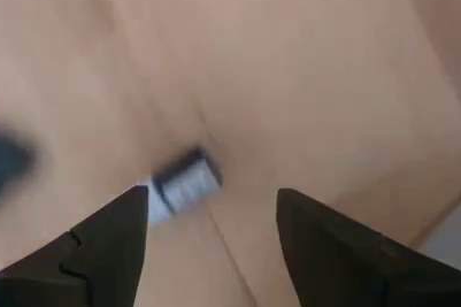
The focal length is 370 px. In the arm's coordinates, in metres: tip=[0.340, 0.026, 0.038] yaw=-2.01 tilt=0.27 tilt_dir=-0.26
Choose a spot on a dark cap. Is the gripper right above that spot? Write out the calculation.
Dark cap: pixel (184, 181)
Spot straight below the gripper: (216, 175)
Offset right in the image ≈ -0.013 m
Offset up in the image ≈ -0.001 m
Image right, in the arm's axes = (cos(yaw), sin(yaw)) = (cos(-2.01), sin(-2.01)) = (-0.425, -0.905)
Image up, in the arm's axes = (-sin(yaw), cos(yaw)) = (0.905, -0.425)
Move = offset right * image right + offset up * image up = -0.013 * (-0.425, -0.905) + (-0.001) * (0.905, -0.425) = (0.005, 0.012) m
Target = tip + move = (0.340, 0.026) + (0.005, 0.012) = (0.345, 0.038) m
Distance to move = sqrt(0.005^2 + 0.012^2) = 0.013 m
Lined up (within 0.02 m)? 0.013 < 0.02, so yes
